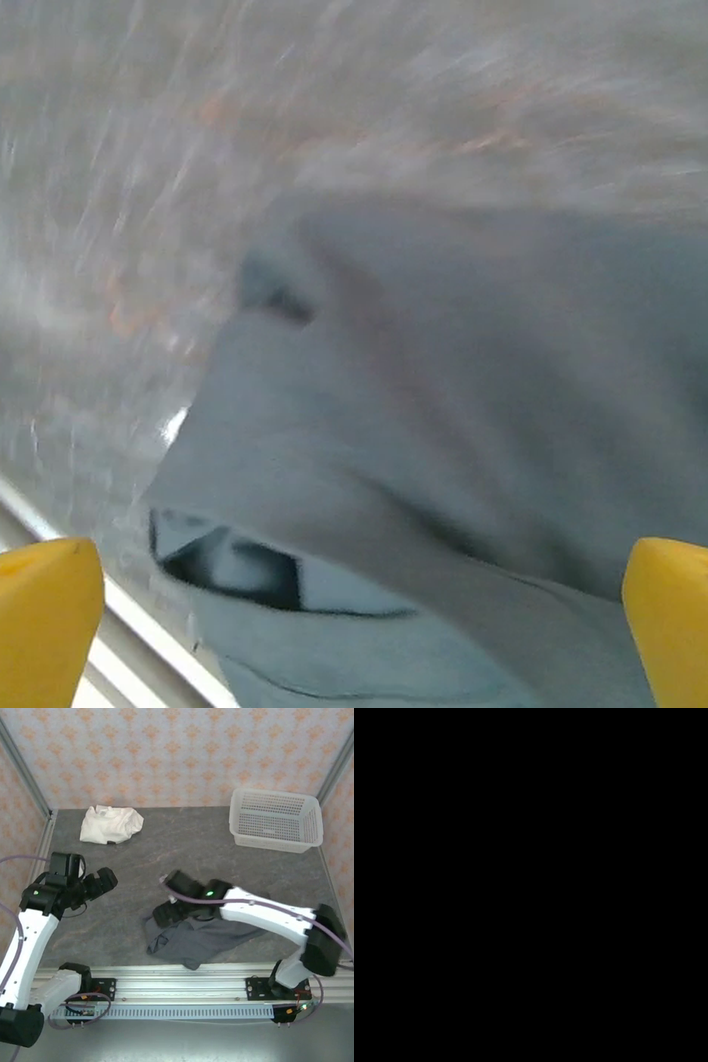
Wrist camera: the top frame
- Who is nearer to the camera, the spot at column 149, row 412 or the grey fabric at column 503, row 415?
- The grey fabric at column 503, row 415
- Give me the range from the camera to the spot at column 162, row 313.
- 25.1 centimeters
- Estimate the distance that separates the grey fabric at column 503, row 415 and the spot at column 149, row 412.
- 15.1 centimeters
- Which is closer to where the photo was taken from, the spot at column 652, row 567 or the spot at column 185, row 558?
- The spot at column 652, row 567
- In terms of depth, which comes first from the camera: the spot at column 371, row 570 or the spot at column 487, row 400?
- The spot at column 371, row 570
